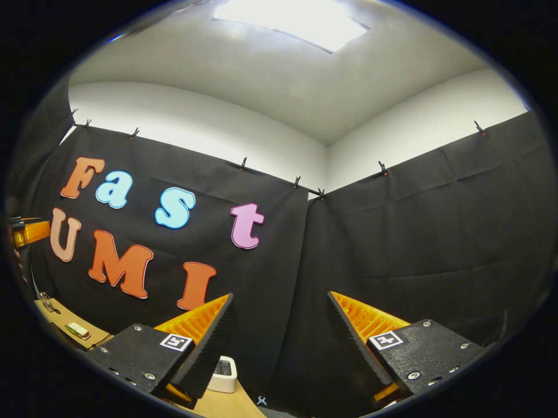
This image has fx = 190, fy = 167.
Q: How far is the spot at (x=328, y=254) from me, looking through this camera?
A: In camera coordinates, the spot at (x=328, y=254) has a depth of 0.908 m.
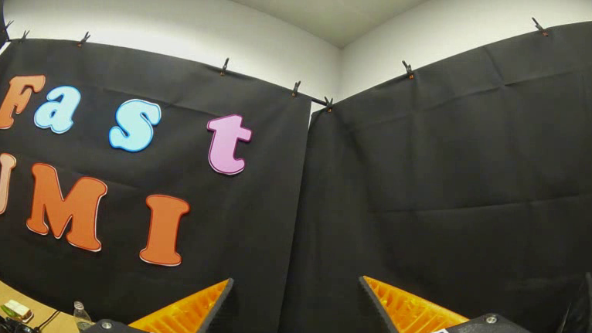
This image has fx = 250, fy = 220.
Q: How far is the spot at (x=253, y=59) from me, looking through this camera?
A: In camera coordinates, the spot at (x=253, y=59) has a depth of 2.277 m.
